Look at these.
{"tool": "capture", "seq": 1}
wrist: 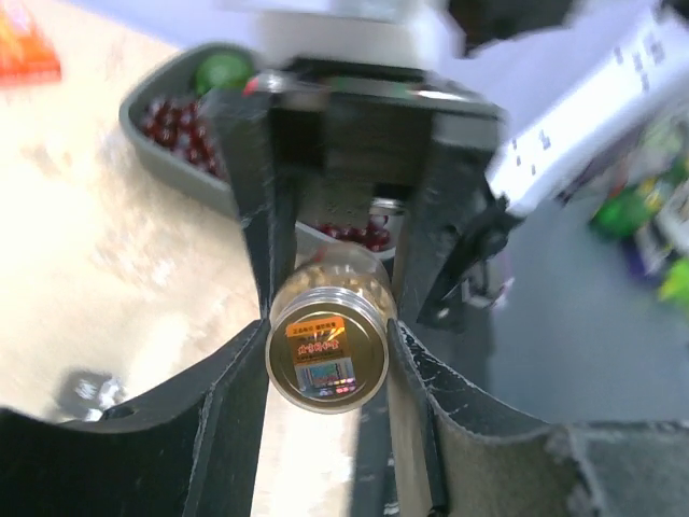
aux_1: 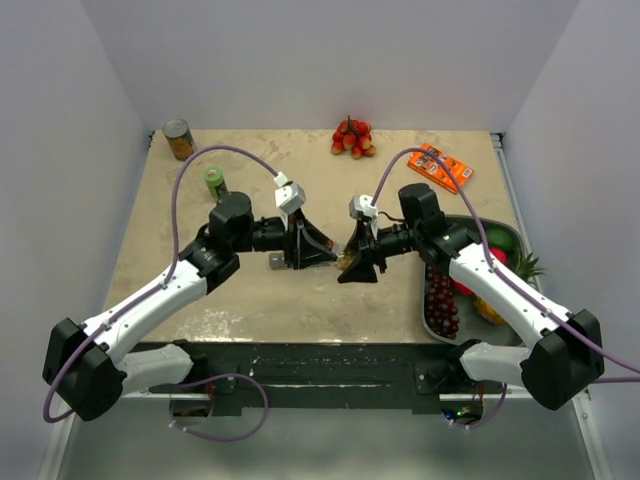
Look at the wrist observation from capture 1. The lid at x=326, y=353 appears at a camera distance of 13.3 cm.
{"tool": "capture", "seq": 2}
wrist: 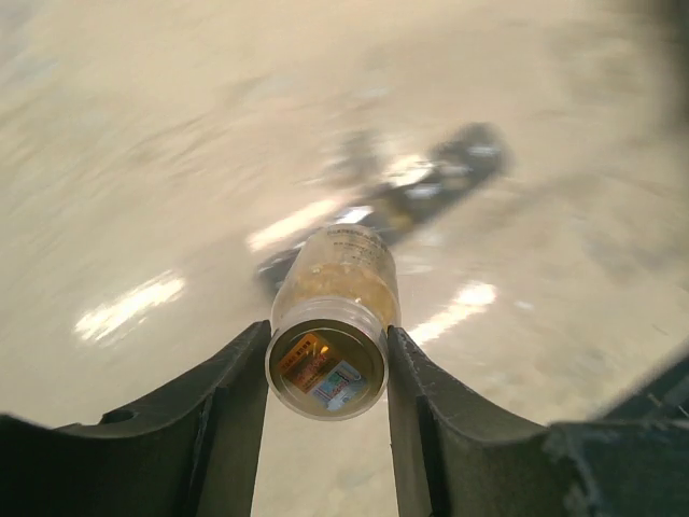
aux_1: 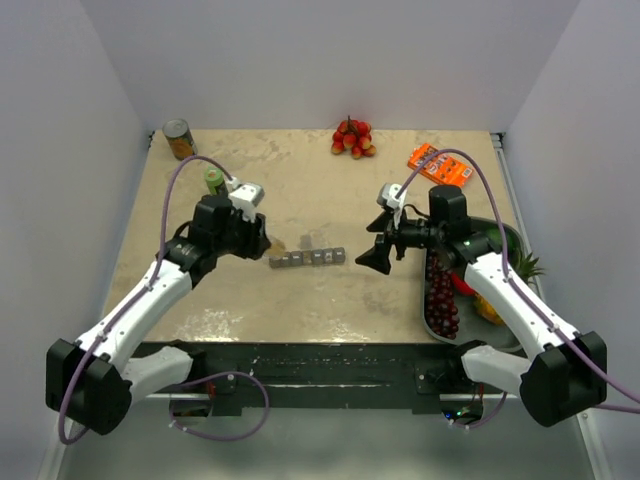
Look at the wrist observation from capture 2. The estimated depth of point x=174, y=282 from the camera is 28.0 cm.
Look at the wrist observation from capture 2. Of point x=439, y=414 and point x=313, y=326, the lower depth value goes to point x=439, y=414.
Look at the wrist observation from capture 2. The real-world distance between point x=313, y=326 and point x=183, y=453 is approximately 6.4 cm.
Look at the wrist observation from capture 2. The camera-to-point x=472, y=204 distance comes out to 32.6 cm.
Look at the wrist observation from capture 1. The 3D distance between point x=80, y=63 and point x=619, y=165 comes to 83.7 cm.
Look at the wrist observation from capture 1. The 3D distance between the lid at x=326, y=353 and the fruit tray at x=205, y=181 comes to 34.4 cm.
